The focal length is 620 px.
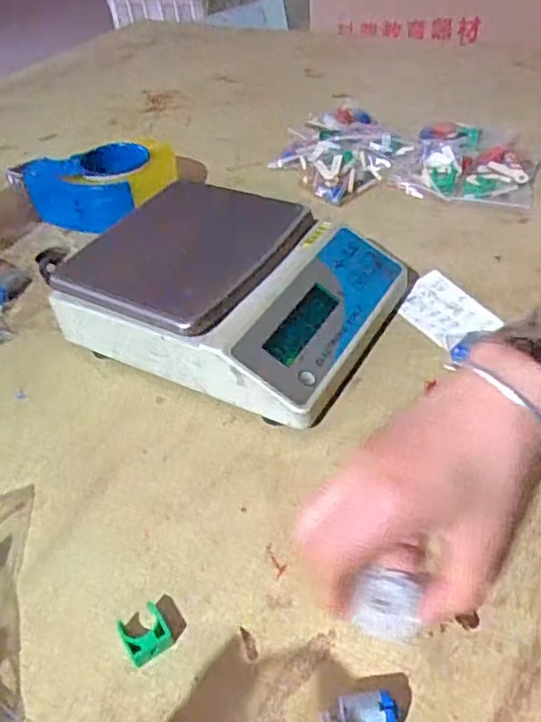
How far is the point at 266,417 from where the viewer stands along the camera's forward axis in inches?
17.28

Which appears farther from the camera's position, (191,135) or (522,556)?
(191,135)

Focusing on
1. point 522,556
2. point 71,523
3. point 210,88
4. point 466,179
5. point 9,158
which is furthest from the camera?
point 210,88

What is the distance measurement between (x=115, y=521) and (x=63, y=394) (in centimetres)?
14.2

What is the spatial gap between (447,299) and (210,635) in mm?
336

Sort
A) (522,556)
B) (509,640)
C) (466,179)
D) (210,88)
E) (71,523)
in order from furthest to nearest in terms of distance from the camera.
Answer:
(210,88) > (466,179) > (71,523) > (522,556) > (509,640)

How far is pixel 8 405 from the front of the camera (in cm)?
49.6

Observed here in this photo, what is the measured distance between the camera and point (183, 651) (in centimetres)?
33.2

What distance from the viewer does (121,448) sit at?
1.484 ft

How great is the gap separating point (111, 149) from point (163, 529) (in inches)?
18.58

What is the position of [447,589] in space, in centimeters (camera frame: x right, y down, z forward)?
(8.4, 10.9, 29.5)

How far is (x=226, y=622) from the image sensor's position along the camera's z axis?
0.34m

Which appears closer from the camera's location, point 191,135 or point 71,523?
point 71,523

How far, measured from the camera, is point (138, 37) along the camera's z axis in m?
1.18

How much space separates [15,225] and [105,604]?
0.51m

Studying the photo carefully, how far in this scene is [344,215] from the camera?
0.65m

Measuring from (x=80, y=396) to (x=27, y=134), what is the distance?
1.895 feet

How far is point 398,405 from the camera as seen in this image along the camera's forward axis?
451mm

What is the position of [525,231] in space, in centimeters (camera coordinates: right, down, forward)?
(24.8, -12.6, 60.0)

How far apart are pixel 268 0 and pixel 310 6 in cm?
18.3

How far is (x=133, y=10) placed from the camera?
7.731 ft

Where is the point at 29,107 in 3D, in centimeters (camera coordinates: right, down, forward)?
(-37.6, -39.5, 95.7)

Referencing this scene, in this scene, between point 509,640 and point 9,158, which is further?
point 9,158
